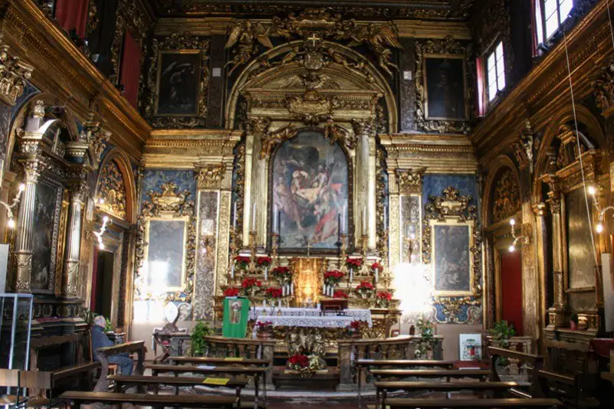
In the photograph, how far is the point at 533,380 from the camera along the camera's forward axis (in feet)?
29.0

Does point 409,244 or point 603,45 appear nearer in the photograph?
point 603,45

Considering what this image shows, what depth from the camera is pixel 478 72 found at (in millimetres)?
17199

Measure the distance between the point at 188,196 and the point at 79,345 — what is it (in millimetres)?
6139

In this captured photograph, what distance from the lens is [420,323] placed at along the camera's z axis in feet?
51.4

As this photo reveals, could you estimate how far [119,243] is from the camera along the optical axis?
16.2m

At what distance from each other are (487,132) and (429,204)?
100 inches

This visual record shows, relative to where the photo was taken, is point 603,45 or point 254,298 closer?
point 603,45

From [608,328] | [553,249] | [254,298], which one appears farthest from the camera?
[254,298]

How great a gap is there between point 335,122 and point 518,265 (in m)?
6.29

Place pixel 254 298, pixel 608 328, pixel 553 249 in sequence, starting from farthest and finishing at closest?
1. pixel 254 298
2. pixel 553 249
3. pixel 608 328

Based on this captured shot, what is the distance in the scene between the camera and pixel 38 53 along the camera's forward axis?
10938 mm

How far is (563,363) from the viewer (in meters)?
11.4

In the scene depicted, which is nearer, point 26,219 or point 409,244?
point 26,219

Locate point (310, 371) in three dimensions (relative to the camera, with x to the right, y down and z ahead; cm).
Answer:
(7, 311, 1152)

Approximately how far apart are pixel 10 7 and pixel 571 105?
32.6 feet

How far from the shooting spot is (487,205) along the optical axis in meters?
16.6

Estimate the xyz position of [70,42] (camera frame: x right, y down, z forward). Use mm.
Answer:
(-4452, -3058, 11628)

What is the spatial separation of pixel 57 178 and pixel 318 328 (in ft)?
19.6

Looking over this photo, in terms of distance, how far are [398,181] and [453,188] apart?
1553mm

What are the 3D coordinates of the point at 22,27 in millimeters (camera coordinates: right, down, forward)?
(-4696, -2919, 10185)

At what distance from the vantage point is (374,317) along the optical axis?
15.4 m

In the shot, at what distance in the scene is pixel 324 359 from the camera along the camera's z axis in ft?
41.9
